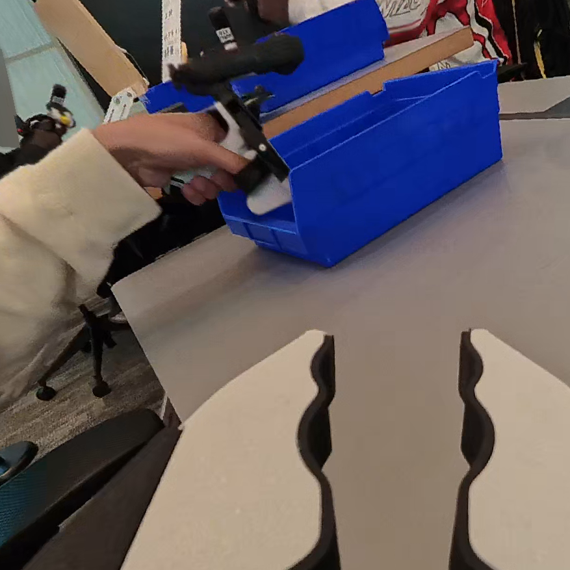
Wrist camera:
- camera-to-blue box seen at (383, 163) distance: 0.537 m
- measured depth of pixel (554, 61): 1.566 m
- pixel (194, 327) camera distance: 0.560 m
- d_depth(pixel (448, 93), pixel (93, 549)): 0.479 m
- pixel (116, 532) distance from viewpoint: 0.076 m
